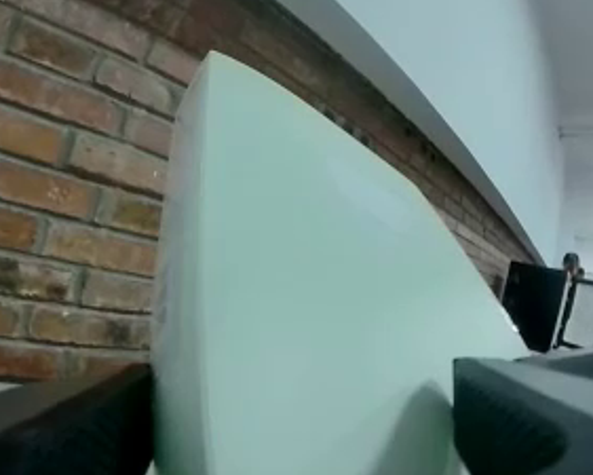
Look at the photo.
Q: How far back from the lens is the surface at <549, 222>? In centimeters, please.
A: Approximately 234.2 cm
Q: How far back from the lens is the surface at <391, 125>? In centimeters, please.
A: Approximately 77.9 cm
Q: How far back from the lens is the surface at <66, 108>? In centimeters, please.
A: Approximately 33.0 cm
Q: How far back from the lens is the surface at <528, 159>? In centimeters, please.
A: Approximately 142.2 cm
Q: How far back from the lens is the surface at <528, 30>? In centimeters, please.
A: Approximately 127.4 cm
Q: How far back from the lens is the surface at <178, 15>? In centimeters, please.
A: Approximately 39.2 cm
